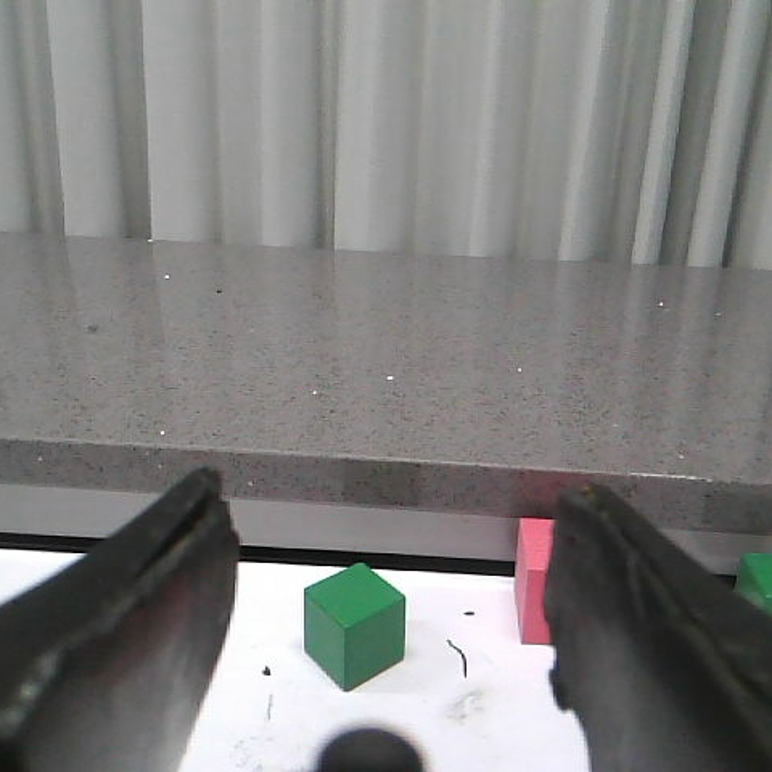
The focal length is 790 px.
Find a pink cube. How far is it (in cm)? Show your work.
Location: (536, 531)
Endpoints: (532, 642), (534, 520)
Size in pixels = √((534 − 532)² + (642 − 520)²) = 122 px
Physical size ≈ 8.1 cm
Depth = focal length × physical size ÷ size in pixels = 790 × 8.1 ÷ 122 = 52.5 cm
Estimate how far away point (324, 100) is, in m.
1.16
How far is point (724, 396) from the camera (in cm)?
70.3
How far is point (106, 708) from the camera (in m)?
0.07
